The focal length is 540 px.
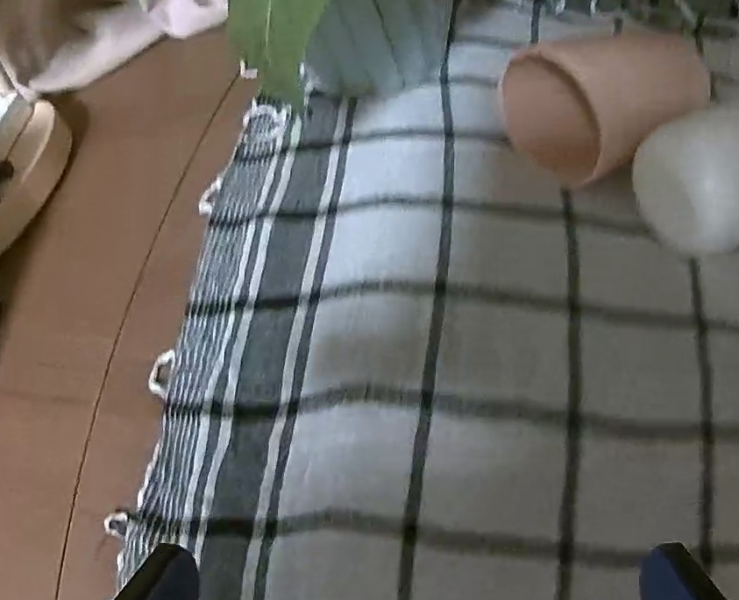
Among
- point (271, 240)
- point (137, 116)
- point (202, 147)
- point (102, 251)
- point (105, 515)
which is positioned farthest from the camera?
point (137, 116)

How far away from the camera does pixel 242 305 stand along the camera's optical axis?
0.260 metres

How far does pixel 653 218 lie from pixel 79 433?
30.9 cm

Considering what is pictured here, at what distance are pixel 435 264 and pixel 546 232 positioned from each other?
5.7 centimetres

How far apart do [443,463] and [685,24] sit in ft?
1.215

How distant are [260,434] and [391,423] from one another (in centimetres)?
5.7

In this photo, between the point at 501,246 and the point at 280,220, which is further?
the point at 280,220

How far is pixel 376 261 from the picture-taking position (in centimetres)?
25.9

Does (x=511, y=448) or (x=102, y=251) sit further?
(x=102, y=251)

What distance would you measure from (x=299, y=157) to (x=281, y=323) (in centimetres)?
11.2

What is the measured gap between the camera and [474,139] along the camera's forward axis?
292mm

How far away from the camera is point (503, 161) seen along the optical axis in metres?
0.279

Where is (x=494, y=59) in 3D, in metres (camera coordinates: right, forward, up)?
(0.079, 0.332, 0.165)

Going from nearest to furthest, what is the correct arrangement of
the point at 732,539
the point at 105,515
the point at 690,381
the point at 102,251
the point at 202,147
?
the point at 732,539, the point at 690,381, the point at 105,515, the point at 102,251, the point at 202,147

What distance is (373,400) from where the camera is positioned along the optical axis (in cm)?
22.2

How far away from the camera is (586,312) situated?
0.225 metres

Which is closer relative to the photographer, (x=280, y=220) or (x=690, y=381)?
(x=690, y=381)

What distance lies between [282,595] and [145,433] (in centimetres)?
10.6

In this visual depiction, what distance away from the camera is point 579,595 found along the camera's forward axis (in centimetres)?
16.7

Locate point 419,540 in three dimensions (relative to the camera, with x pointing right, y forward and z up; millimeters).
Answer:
(18, 190, -91)

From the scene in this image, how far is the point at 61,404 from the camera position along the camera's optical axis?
26.4cm

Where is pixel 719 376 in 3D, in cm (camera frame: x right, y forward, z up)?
(15.2, 19.8, -2.8)

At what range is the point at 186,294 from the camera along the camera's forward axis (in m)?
0.280
